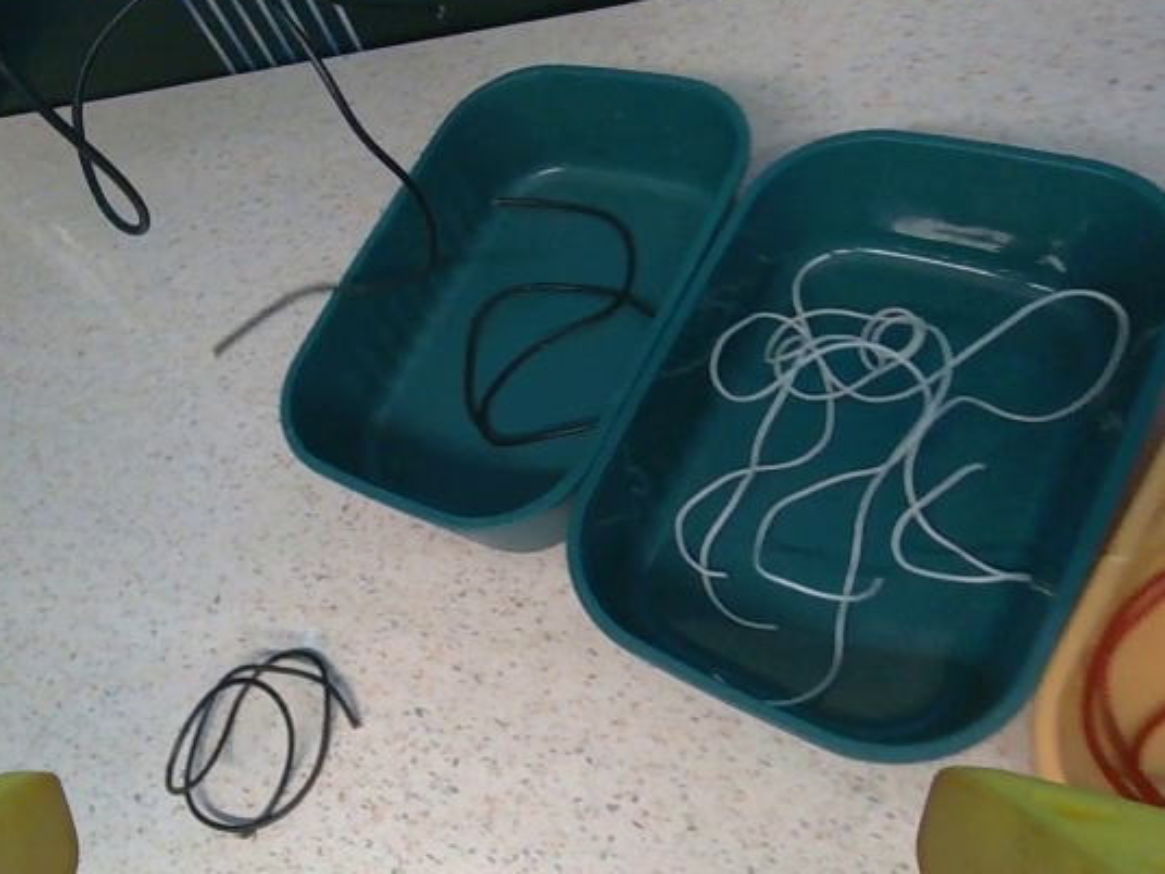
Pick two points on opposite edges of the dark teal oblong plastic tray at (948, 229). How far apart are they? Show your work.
Actual size ~ 16.8 cm
Opposite edges: (669, 315), (1110, 523)
Apparent size = sqrt((1110 - 669)**2 + (523 - 315)**2) = 488 px
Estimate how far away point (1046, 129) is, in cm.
39.9
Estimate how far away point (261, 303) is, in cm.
53.2
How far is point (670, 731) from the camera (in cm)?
35.0
